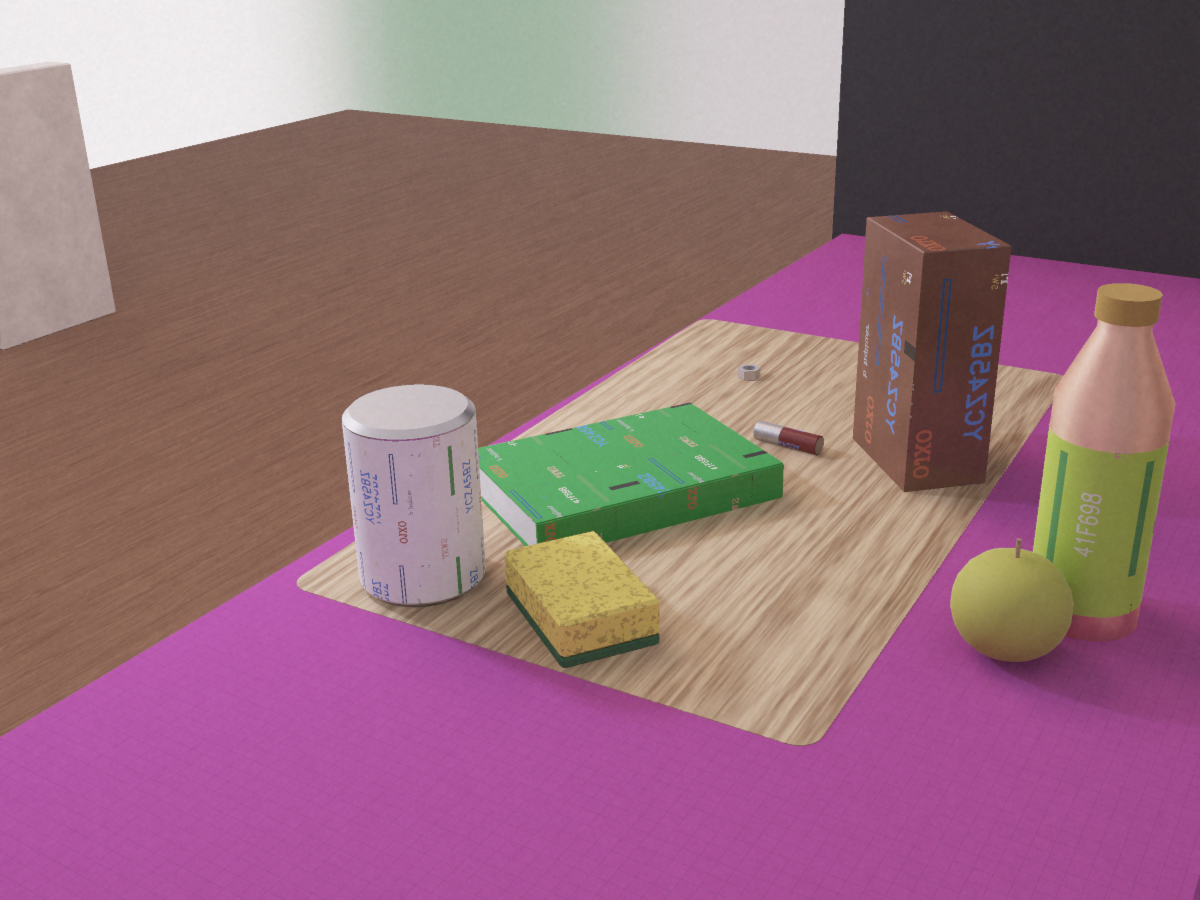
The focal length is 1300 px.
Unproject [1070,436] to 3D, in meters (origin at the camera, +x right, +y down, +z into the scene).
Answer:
(0.239, -0.007, 0.659)

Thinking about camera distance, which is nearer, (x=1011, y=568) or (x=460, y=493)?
(x=1011, y=568)

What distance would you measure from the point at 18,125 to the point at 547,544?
10.240 ft

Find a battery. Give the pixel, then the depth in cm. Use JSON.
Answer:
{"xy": [788, 437], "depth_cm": 91.9}

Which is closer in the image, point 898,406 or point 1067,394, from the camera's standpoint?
point 1067,394

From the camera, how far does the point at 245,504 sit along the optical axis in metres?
2.58

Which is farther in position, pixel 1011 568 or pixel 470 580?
pixel 470 580

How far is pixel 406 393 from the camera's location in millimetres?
741

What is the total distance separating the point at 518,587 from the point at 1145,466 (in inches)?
13.17

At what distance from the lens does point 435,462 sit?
27.62 inches

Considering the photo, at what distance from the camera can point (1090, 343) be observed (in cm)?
65.4

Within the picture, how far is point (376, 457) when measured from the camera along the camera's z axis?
27.51 inches

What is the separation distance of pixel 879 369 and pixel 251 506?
191.0cm

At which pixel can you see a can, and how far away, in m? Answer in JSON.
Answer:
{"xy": [415, 494], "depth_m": 0.705}

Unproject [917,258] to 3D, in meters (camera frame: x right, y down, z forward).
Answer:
(0.196, -0.118, 0.801)

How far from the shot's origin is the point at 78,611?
2.21 metres

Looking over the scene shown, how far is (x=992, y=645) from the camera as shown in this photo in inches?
25.88

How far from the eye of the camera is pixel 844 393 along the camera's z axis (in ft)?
3.35

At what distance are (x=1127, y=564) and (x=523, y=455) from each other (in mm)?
381
